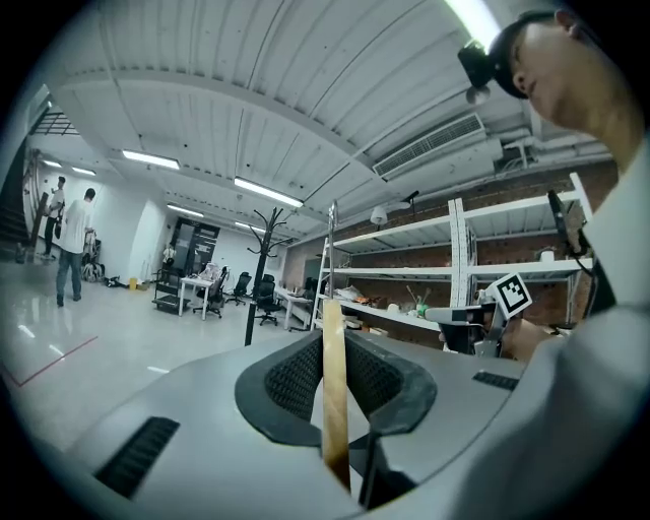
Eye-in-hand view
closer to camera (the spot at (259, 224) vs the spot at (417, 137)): the spot at (417, 137)
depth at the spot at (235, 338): 2.26 m
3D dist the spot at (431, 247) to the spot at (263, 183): 3.09 m
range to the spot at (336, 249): 2.78 m
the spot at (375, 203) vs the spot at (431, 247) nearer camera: the spot at (431, 247)
